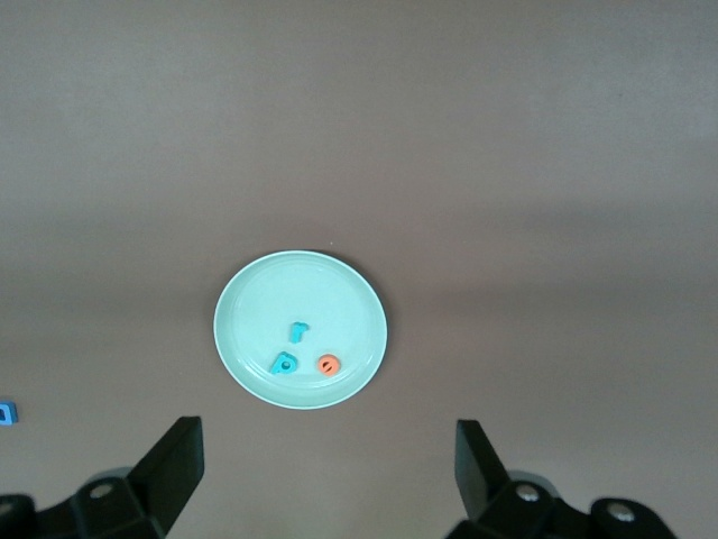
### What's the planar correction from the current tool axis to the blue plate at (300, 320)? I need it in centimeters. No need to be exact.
Left by 6 centimeters / down by 4 centimeters.

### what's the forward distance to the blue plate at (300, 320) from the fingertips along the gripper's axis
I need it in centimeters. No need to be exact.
34 centimeters.

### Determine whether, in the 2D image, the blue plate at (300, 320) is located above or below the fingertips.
Above.

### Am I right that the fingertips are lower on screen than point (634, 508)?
No.

